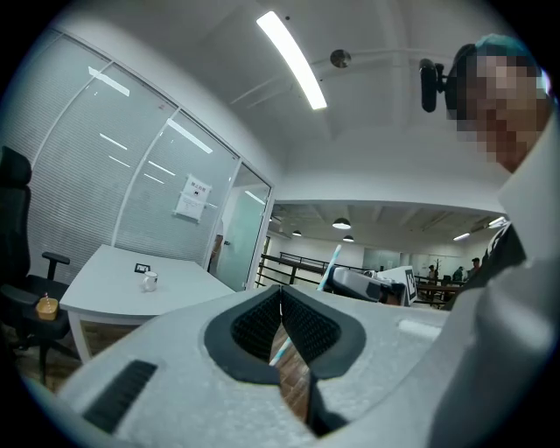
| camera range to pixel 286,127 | 246 centimetres. |
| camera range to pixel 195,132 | 129 centimetres. |
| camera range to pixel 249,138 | 202 centimetres. |
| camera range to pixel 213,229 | 169 centimetres. |
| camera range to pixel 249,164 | 210 centimetres. |
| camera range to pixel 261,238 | 254 centimetres. |
